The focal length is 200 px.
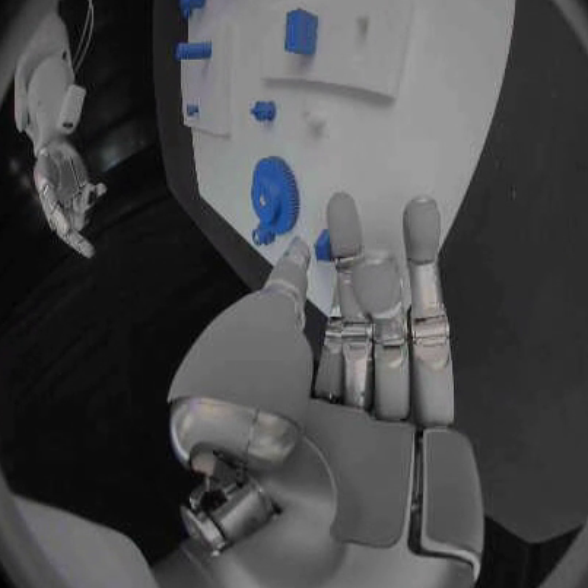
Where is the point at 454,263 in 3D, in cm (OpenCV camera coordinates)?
(10.3, -1.5, 10.1)

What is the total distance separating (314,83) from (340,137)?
3.8 cm

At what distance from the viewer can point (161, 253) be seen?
828 mm

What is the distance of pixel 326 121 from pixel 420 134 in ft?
0.212

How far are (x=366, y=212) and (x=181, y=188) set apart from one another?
1.715ft

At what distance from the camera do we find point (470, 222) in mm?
84

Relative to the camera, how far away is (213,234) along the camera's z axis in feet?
1.323

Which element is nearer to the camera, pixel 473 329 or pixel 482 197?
pixel 482 197

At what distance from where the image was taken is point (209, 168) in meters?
0.276

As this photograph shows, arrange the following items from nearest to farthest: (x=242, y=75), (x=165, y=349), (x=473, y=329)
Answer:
(x=473, y=329) → (x=242, y=75) → (x=165, y=349)

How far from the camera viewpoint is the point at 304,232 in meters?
0.183

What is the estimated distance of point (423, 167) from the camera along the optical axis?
0.088 meters

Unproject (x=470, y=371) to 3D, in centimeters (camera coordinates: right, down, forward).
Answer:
(14.0, 5.1, 11.5)

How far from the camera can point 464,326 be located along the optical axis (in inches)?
4.30

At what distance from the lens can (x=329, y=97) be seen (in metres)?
0.106

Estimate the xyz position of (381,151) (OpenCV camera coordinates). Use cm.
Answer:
(5.2, -7.0, 10.1)

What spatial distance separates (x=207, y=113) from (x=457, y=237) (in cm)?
27.8

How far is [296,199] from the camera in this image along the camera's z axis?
0.164 meters

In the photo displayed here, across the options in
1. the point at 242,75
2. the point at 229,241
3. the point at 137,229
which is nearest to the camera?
the point at 242,75

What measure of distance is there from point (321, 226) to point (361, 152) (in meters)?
0.063

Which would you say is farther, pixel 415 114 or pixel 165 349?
pixel 165 349

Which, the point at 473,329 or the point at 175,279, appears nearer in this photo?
the point at 473,329

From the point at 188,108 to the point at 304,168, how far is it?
0.194 meters
